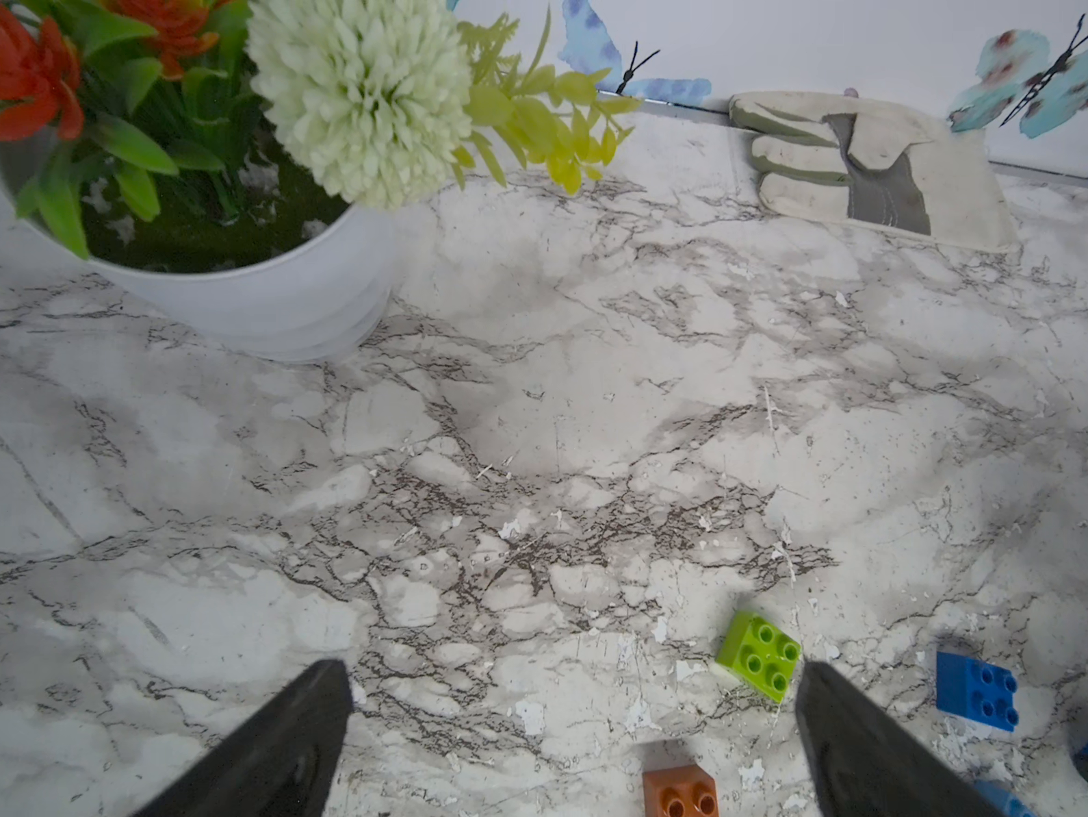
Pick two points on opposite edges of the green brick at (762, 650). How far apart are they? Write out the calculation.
Actual size ~ 3.1 cm
Edge pixels: (743, 679), (778, 629)
Size in pixels = sqrt((778 - 743)**2 + (679 - 629)**2) = 61 px
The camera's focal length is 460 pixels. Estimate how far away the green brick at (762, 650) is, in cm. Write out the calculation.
Depth = focal length * actual size / size in pixels = 460 * 3.1 / 61 = 23.4 cm
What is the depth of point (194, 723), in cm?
21.2
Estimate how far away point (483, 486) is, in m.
0.264
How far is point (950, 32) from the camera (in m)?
0.355
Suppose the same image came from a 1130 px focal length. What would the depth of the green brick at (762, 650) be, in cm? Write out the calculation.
Depth = focal length * actual size / size in pixels = 1130 * 3.1 / 61 = 57.4 cm
